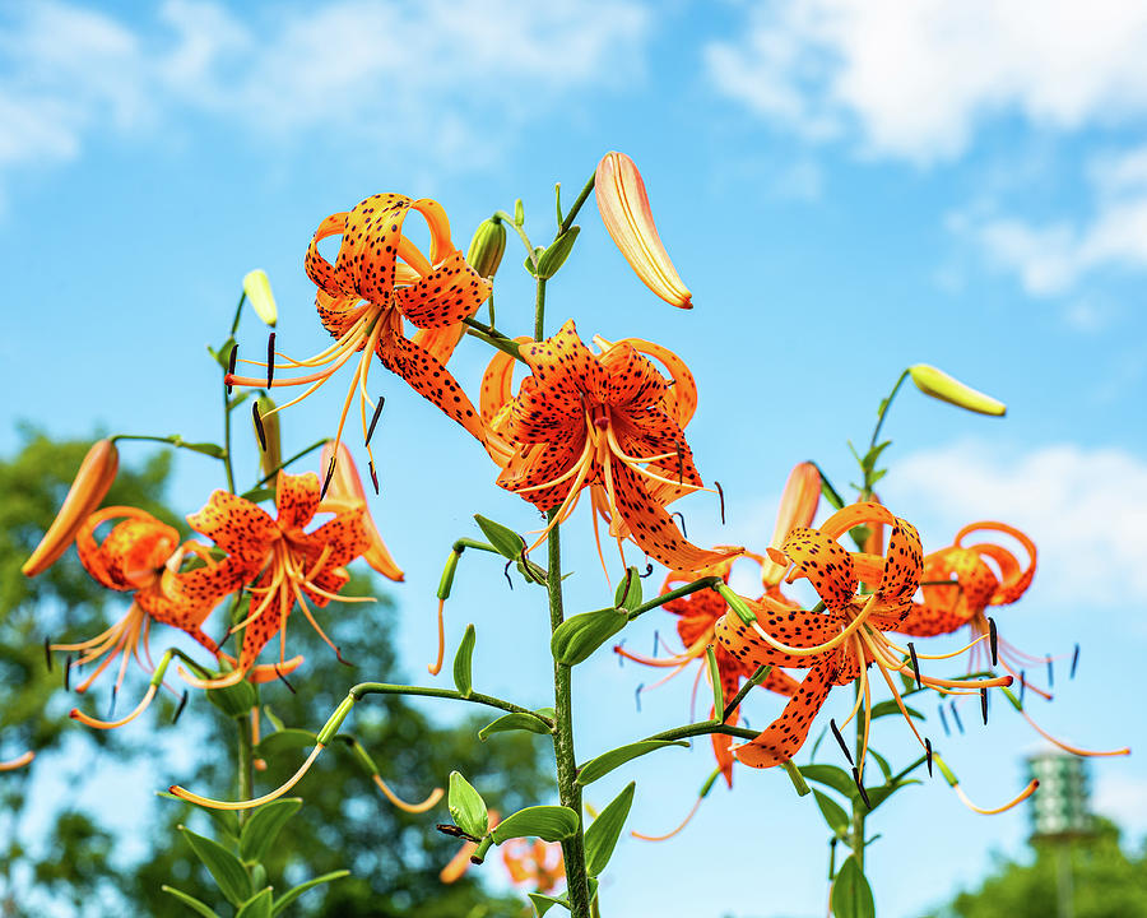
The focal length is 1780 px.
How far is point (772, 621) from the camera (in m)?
0.748
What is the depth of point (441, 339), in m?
0.804
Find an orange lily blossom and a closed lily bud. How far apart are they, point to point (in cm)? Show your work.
Orange lily blossom: at (839, 630), depth ~ 77.0 cm
Closed lily bud: at (636, 227), depth ~ 75.3 cm
Offset across the image ~ 19.3 cm
Depth offset = 77.0 - 75.3 = 1.7 cm
Straight-line distance = sqrt(offset across the image**2 + depth offset**2) = sqrt(19.3**2 + 1.7**2) = 19.4 cm
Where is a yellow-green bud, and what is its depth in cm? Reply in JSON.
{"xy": [953, 390], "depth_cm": 85.4}
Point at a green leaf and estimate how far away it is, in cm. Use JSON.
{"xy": [621, 757], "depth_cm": 70.4}
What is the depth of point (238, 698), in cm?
95.2
